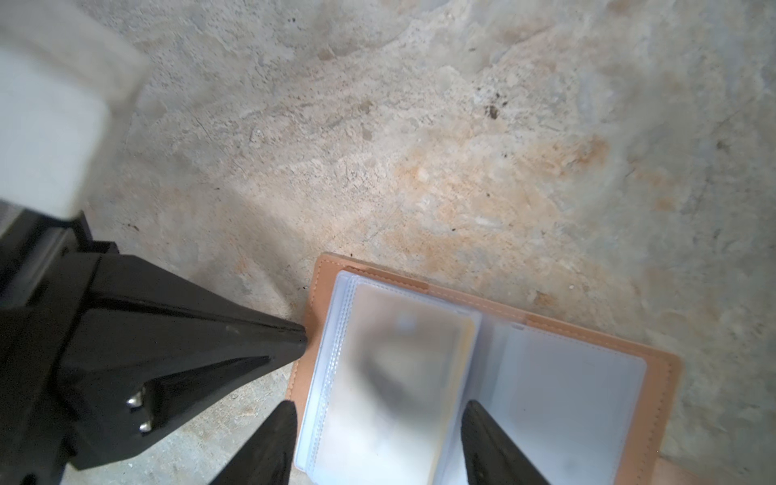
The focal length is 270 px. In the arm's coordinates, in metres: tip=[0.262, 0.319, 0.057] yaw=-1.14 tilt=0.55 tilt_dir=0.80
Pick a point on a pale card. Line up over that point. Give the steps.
Pale card: at (403, 369)
Going straight down, the gripper lands at: (385, 382)
Gap right in the image ≈ 0.008 m
Gap up in the image ≈ 0.007 m
Image right, in the arm's axes = (cos(yaw), sin(yaw)) = (cos(-1.14), sin(-1.14)) = (0.418, -0.909)
Image up, in the arm's axes = (-sin(yaw), cos(yaw)) = (0.909, 0.418)
Move = gap right × image right + gap up × image up = 0.008 × (0.418, -0.909) + 0.007 × (0.909, 0.418) = (0.010, -0.004) m
Target = tip + move = (0.262, 0.319) + (0.010, -0.004) = (0.272, 0.315) m
Distance to move = √(0.010² + (-0.004)²) = 0.011 m
Already lined up (within 0.02 m)? 0.011 < 0.02, so yes
